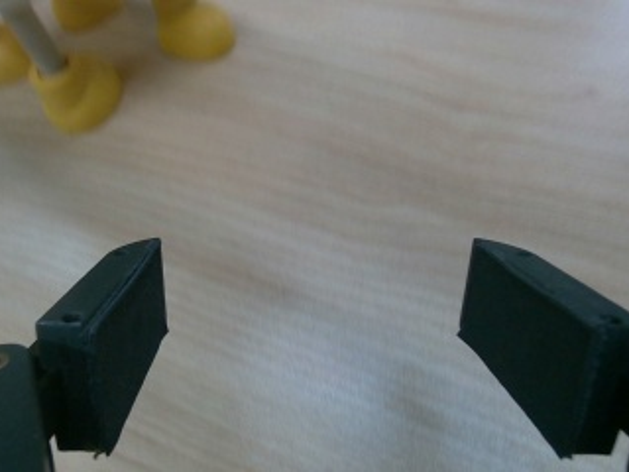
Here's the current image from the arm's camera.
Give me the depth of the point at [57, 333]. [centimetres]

about 6.2 cm

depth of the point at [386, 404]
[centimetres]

about 13.8 cm

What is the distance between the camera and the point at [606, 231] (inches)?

about 6.6 in

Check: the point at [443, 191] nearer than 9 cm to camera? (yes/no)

no

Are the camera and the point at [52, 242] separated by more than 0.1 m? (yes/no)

yes

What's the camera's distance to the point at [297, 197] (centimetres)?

about 18.0 cm

